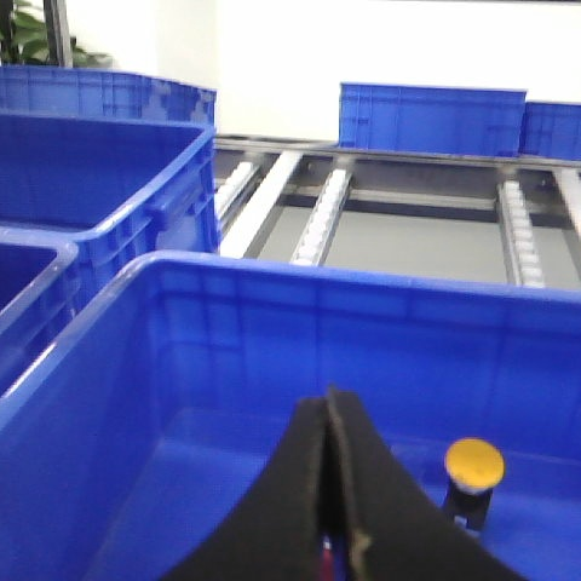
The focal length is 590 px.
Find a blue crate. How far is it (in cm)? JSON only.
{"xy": [466, 121], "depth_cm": 142.2}
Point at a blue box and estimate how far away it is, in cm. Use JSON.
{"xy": [563, 132], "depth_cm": 169.1}
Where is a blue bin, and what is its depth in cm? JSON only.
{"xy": [49, 90], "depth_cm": 156.6}
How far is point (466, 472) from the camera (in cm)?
39.5
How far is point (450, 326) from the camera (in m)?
0.445
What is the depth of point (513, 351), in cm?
44.6
